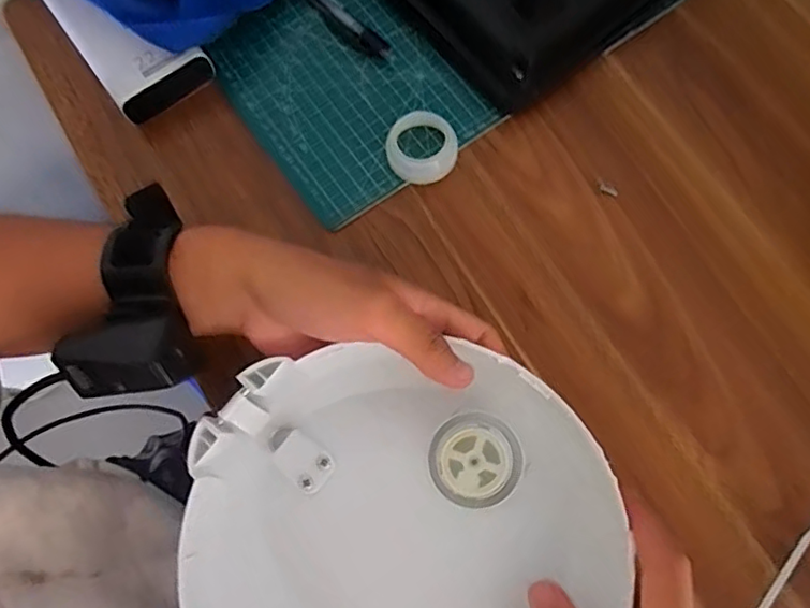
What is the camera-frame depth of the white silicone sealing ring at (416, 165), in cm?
40.0
